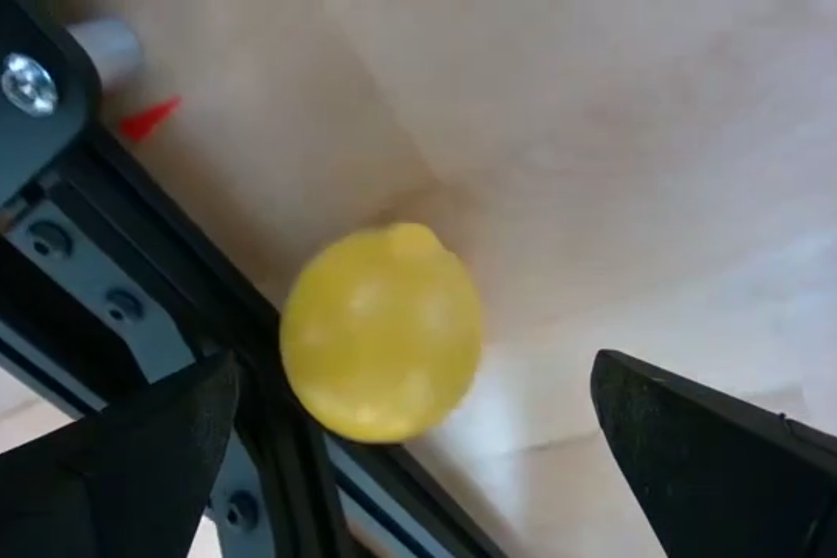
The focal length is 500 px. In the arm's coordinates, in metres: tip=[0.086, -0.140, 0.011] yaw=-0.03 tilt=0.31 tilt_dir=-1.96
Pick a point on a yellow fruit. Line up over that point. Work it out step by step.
Yellow fruit: at (383, 307)
Going straight down, the gripper lands at: (401, 371)
Error right in the picture ≈ -0.005 m
Error up in the picture ≈ 0.021 m
Picture right, in the arm's axes = (cos(yaw), sin(yaw)) = (cos(-0.03), sin(-0.03)) = (1.000, -0.030)
Picture up, in the arm's axes = (-sin(yaw), cos(yaw)) = (0.030, 1.000)
Move = error right × picture right + error up × picture up = -0.005 × (1.000, -0.030) + 0.021 × (0.030, 1.000) = (-0.004, 0.021) m
Target = tip + move = (0.086, -0.140) + (-0.004, 0.021) = (0.082, -0.119) m
Distance to move = √((-0.004)² + 0.021²) = 0.021 m
Lined up before moving (within 0.02 m)? 0.021 ≥ 0.02, so no
